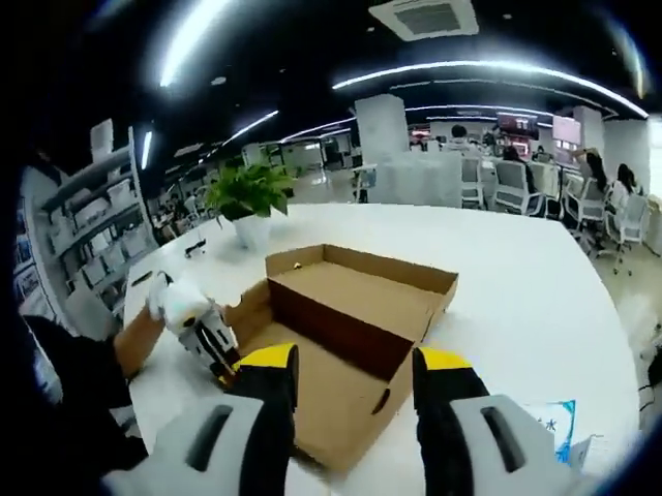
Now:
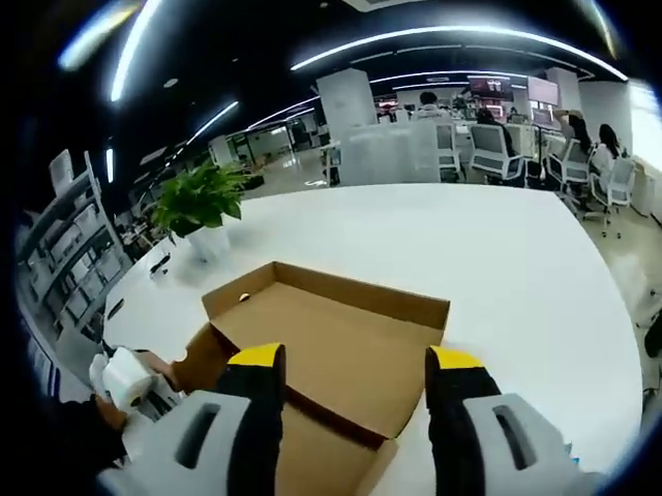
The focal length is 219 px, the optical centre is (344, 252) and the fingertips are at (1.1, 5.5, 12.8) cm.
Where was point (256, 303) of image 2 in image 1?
[306, 271]
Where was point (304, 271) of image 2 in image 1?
[349, 251]
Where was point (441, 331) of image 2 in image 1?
[446, 298]
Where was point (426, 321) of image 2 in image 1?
[435, 288]
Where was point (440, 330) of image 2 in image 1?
[445, 295]
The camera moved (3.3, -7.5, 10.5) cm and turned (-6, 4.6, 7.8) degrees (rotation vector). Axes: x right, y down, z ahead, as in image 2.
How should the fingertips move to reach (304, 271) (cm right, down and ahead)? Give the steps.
In image 1: (349, 251)
Lens distortion: small
Corrected for the turn = (349, 251) rotated by (6, -4.6, -7.8) degrees = (330, 229)
Parallax in y = 229 − 271 = -42 px
Pixels from centre = 229 − 252 = -23 px
Depth = (focal length × move down − pixels from centre × move ahead) / parallax = (219 × (-7.5) − (-23) × 10.5) / (-42) = (-1642.5 − (-241.5)) / (-42) = -1401 / (-42) = 33.4 cm
Right of the camera = (x − centre x) × depth / focal length = (304 − 344) × 33.4 / 219 = -6.1 cm
Down from the camera = (y − centre y) × depth / focal length = (271 − 252) × 33.4 / 219 = 2.9 cm
Offset = (right, down, depth) − fingertips = (-6.1, 2.9, 33.4) − (1.1, 5.5, 12.8) = (-7.2, -2.6, 20.6) cm
Between the fingers? no
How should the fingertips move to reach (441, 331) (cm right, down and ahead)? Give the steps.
In image 1: (446, 298)
Lens distortion: too large to triangulate
Depth ≈ 22.4 cm
Right of the camera ≈ 11.2 cm
Down from the camera ≈ 9.2 cm
Offset = (right, down, depth) − fingertips = (11.2, 9.2, 22.4) − (1.1, 5.5, 12.8) = (10.1, 3.7, 9.6) cm
Between the fingers? no
